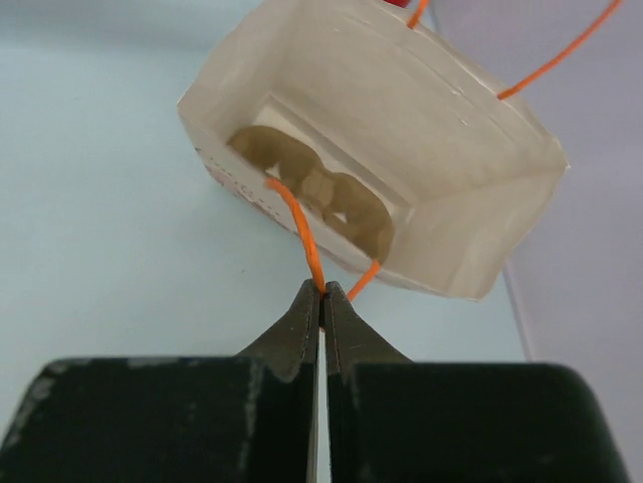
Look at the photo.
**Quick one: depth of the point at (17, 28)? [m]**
Looks like 0.414 m.

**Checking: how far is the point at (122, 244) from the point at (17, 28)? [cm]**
roughly 25.4 cm

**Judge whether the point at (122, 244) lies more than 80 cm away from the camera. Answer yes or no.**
No

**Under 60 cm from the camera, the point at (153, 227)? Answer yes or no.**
Yes

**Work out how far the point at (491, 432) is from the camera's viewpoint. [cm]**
Estimated at 3.1 cm.

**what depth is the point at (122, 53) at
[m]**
Roughly 0.457 m from the viewpoint.

